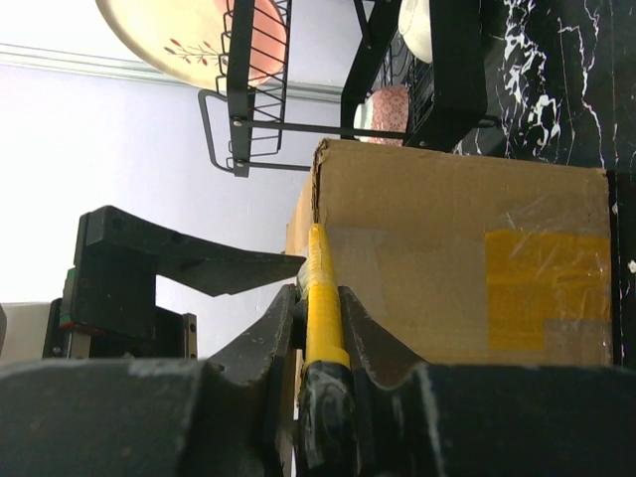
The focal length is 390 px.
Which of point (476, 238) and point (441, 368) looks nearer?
point (441, 368)

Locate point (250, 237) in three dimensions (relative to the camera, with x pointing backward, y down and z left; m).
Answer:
(-0.843, -0.012, 0.154)

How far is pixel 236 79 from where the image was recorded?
321 mm

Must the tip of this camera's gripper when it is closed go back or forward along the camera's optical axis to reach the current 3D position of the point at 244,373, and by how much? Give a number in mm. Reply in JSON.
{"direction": "back", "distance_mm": 79}

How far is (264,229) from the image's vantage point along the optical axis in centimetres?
85.0

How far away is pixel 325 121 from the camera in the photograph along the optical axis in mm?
901

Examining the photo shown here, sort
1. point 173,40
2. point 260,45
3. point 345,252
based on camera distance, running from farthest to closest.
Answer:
1. point 173,40
2. point 260,45
3. point 345,252

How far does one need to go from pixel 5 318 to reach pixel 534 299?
25.8 cm

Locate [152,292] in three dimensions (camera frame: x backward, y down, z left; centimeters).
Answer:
(-21.7, 2.8, 9.5)

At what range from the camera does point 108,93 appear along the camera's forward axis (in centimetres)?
83.9

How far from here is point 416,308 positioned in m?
0.205

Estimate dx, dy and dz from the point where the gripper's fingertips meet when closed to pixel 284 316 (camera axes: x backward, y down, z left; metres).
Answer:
(0.041, 0.001, 0.009)

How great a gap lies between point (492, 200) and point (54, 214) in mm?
866

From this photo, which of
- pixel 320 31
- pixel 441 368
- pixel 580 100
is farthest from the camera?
pixel 320 31

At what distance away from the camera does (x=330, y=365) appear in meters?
0.082

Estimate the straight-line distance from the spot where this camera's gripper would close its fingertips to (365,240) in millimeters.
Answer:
63

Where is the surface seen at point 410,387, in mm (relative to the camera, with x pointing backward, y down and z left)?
(-37, 14, -8)

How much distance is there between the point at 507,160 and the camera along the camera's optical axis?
0.733ft

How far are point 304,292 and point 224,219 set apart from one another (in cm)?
74.3

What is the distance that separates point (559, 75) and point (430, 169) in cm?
15.6

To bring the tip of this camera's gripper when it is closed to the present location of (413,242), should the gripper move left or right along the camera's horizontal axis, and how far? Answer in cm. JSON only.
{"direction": "right", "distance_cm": 5.1}

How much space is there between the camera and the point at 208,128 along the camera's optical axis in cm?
39.6

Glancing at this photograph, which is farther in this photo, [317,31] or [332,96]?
[332,96]

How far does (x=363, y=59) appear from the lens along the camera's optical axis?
0.672 metres

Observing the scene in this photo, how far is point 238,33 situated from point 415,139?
0.189 metres

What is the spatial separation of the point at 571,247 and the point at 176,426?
0.246 meters

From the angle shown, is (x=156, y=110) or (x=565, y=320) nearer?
(x=565, y=320)
